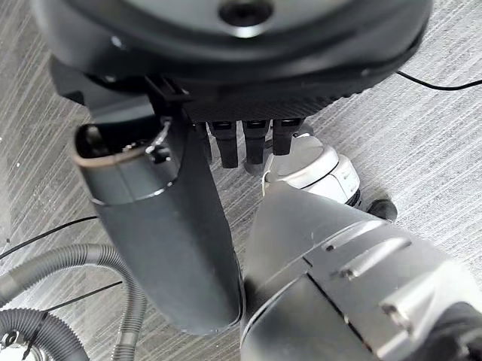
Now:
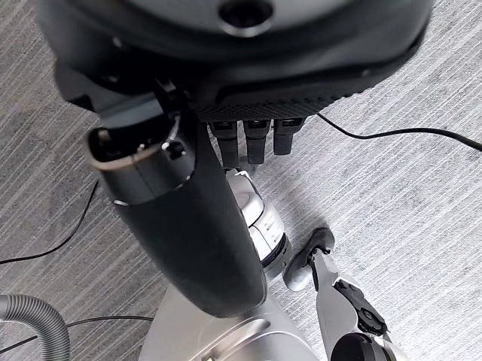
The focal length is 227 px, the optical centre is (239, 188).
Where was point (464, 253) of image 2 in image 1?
out of view
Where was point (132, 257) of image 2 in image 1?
hidden
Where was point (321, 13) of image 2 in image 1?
on the gripper
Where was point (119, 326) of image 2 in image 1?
hidden
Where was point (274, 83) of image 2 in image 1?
on the gripper
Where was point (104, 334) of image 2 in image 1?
hidden
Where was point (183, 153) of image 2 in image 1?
on the gripper
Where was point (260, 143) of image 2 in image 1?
on the gripper
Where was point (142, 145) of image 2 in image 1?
on the gripper
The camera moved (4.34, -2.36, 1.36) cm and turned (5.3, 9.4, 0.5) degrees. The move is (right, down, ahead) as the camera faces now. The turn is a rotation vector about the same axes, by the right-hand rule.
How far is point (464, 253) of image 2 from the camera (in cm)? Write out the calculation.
In image 1: out of view, so can't triangulate
Depth by eye ~ 62.6 cm
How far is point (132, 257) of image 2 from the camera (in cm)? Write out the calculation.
In image 1: hidden, so can't triangulate
Depth by eye ~ 65.2 cm
